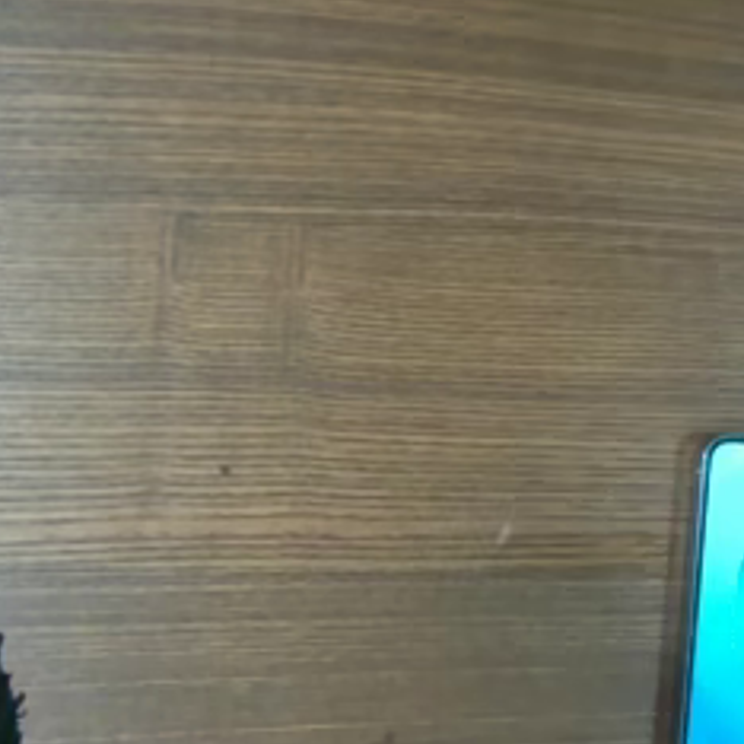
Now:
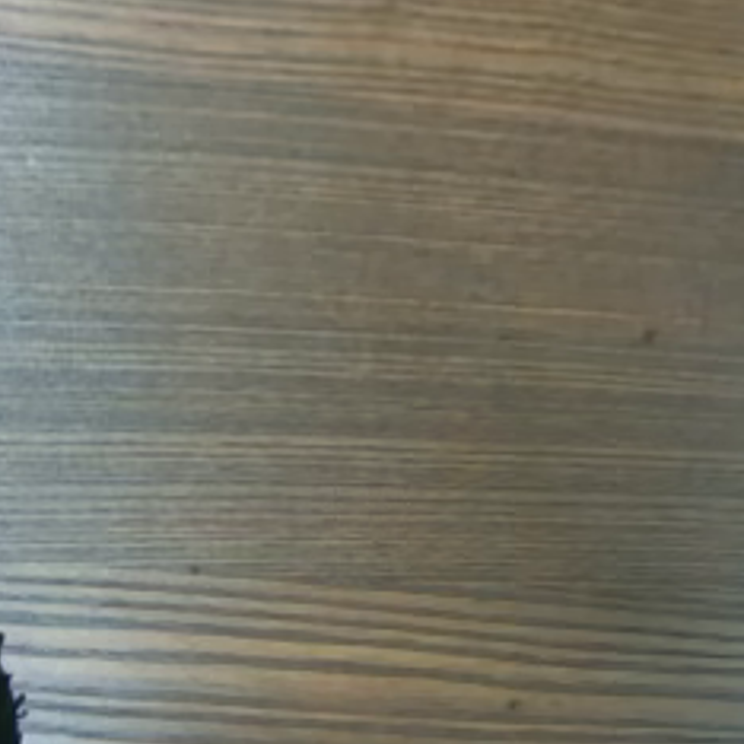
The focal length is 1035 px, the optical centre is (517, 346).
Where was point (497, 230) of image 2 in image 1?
[252, 664]
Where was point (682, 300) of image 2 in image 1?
[415, 705]
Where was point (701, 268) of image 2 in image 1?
[429, 676]
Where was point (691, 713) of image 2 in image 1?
out of view
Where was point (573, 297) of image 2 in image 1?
[321, 713]
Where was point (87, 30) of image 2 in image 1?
out of view
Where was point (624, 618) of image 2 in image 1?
out of view
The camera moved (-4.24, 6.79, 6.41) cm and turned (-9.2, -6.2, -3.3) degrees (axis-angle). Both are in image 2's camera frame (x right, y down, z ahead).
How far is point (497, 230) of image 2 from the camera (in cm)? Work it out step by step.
In image 1: (252, 664)
Lens distortion: small
Without the rotation = (252, 664) rotated by (9.2, 6.2, 3.3) degrees = (363, 473)
Disparity in y = 473 − 230 = 243 px
Pixels from centre = 473 − 346 = 127 px
Depth = (focal length × move down − pixels from centre × move ahead) / disparity = (1035 × 6.79 − 127 × 6.41) / 243 = (7027.65 − 814.07) / 243 = 6213.58 / 243 = 25.6 cm
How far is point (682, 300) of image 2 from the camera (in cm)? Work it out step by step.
In image 1: (415, 705)
Lens distortion: small
Without the rotation = (415, 705) rotated by (9.2, 6.2, 3.3) degrees = (514, 523)
Disparity in y = 523 − 300 = 223 px
Pixels from centre = 523 − 346 = 177 px
Depth = (focal length × move down − pixels from centre × move ahead) / disparity = (1035 × 6.79 − 177 × 6.41) / 223 = (7027.65 − 1134.57) / 223 = 5893.08 / 223 = 26.4 cm
